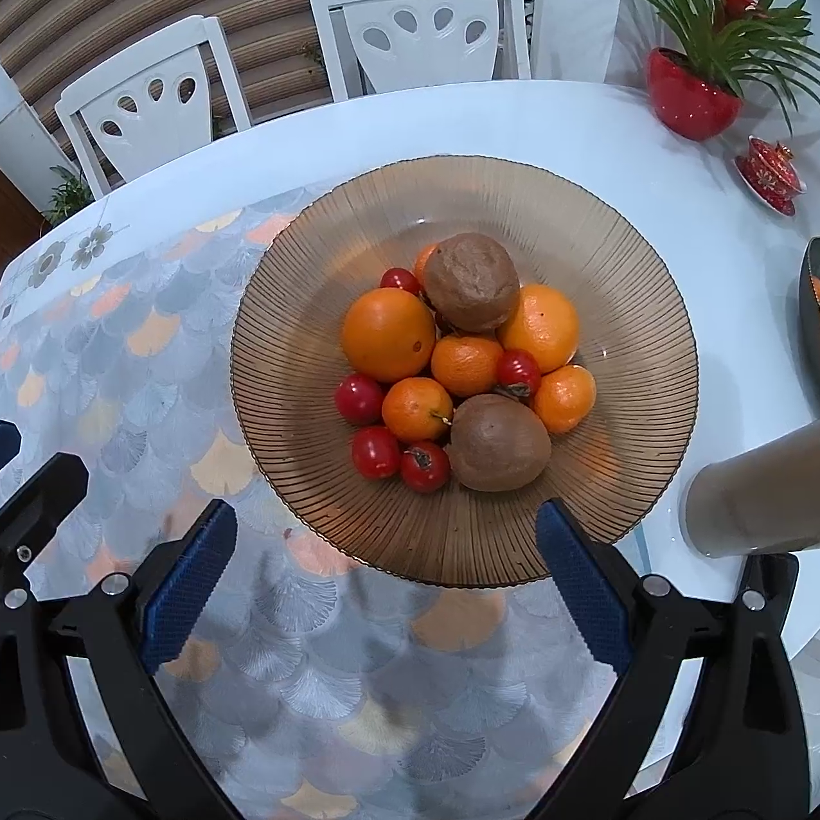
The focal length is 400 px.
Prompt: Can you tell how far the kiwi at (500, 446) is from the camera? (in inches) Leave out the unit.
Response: 7.4

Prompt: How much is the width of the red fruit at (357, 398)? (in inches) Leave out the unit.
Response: 1.2

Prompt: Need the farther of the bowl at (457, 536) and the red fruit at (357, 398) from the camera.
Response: red fruit

